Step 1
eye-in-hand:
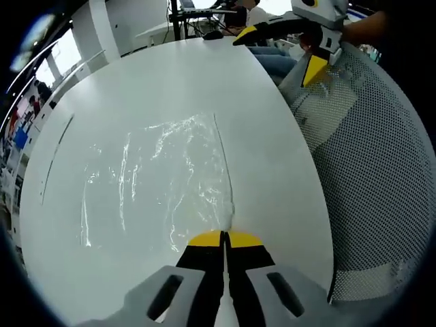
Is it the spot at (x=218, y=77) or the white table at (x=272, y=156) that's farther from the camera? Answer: The spot at (x=218, y=77).
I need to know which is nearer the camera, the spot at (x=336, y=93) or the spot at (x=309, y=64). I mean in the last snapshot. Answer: The spot at (x=309, y=64).
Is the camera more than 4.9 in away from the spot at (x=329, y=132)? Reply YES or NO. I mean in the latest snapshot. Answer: YES.
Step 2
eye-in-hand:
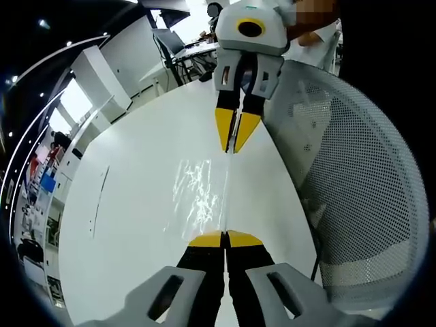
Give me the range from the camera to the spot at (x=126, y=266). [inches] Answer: About 8.5 in.
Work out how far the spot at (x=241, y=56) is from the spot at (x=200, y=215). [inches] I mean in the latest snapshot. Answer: About 10.1 in.
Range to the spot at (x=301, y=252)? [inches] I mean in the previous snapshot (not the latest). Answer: About 4.6 in.
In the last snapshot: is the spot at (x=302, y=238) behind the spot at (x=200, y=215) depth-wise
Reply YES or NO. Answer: NO.
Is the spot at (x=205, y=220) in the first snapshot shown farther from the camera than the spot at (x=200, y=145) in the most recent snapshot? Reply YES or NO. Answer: NO.
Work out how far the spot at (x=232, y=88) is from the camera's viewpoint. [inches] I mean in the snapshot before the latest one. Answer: About 9.5 in.
